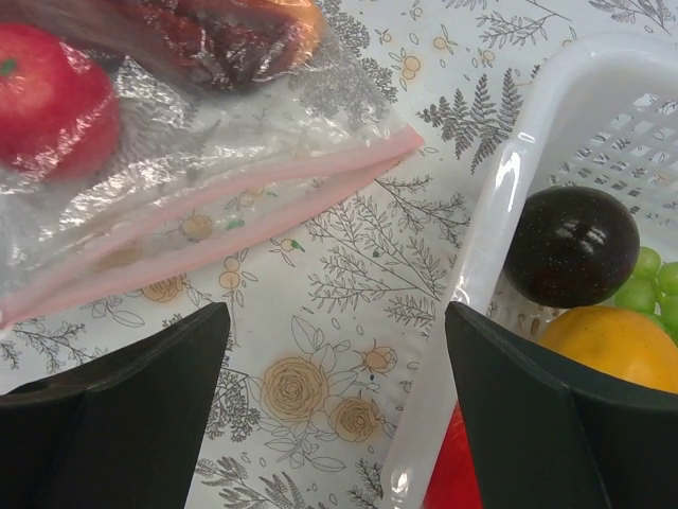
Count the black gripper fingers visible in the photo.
Two fingers
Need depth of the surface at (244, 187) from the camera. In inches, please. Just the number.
10.4
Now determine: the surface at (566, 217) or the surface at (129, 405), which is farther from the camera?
surface at (566, 217)
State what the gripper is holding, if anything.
Nothing
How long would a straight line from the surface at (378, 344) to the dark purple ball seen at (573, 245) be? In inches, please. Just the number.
4.8
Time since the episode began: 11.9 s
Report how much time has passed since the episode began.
11.9 seconds
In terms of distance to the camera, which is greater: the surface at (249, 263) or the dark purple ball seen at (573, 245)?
surface at (249, 263)
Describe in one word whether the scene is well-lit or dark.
Well-lit
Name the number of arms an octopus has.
An octopus has eight arms.
